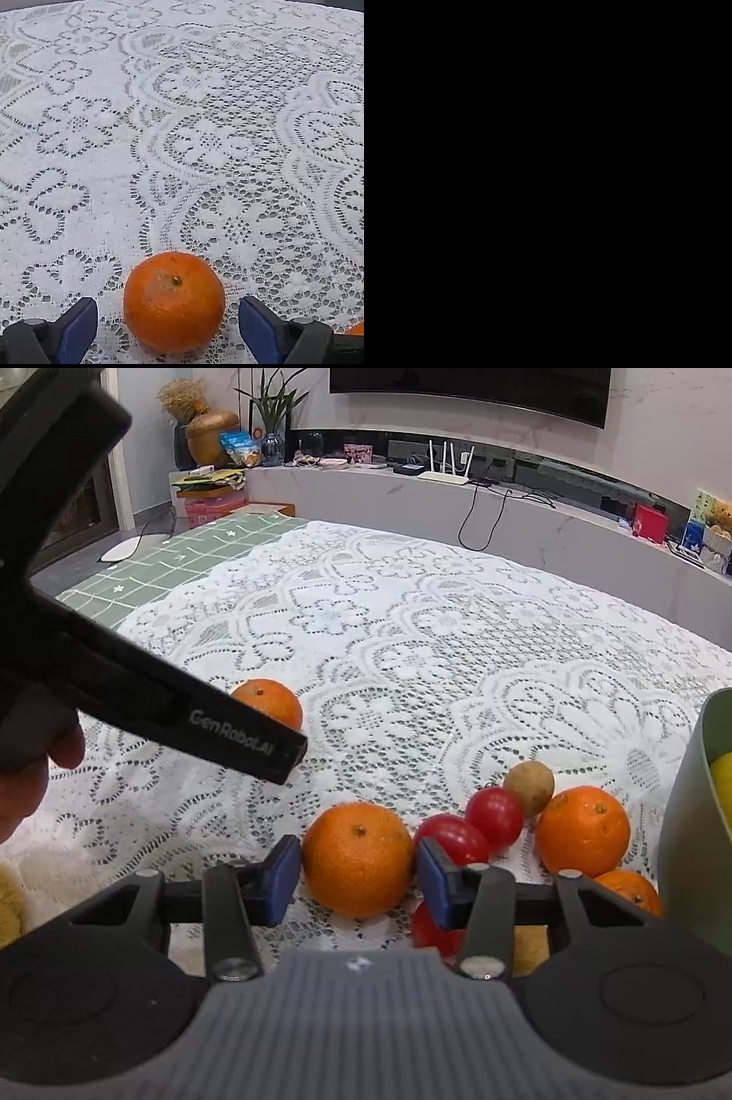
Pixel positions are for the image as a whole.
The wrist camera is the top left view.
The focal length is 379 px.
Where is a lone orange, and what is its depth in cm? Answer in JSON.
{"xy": [174, 303], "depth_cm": 14.4}
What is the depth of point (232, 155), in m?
0.243
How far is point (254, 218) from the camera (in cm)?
21.2
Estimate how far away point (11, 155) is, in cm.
24.0
